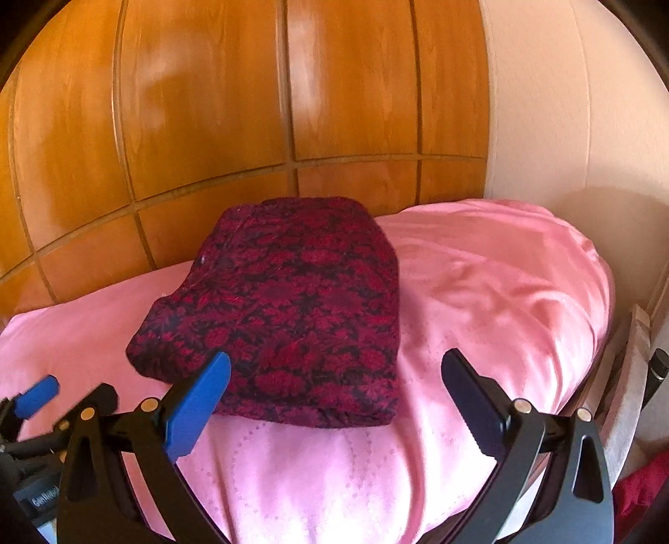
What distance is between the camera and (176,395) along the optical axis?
0.069 meters

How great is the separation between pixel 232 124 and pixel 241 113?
3.5 cm

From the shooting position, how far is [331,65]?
48.8cm

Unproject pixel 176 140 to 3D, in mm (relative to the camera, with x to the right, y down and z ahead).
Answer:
(-351, -317, 434)

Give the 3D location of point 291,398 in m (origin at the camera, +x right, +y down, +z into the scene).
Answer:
(-0.025, 0.070, 0.143)

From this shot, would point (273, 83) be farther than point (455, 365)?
Yes

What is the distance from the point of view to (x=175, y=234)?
530 mm

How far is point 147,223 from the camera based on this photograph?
1.581 ft

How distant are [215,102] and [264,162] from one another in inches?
7.88

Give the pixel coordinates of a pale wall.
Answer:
(565, 126)

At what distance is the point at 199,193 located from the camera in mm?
519

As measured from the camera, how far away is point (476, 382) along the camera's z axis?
78 millimetres

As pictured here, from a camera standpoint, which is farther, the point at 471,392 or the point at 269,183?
the point at 269,183

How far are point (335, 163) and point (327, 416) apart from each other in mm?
634

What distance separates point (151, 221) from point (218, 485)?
0.574 metres

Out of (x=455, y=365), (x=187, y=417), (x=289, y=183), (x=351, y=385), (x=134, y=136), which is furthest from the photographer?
(x=289, y=183)

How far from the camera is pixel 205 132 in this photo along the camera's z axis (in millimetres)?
460

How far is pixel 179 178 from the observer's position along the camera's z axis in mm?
479

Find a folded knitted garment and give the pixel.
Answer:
[289, 318]
